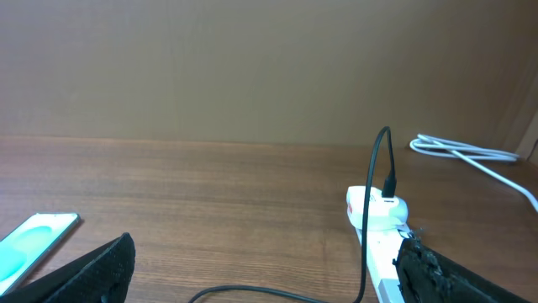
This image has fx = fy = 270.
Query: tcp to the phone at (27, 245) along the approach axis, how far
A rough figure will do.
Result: 0.18 metres.
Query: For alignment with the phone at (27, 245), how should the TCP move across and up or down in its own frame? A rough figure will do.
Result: Left: 0.29 metres and down: 0.17 metres.
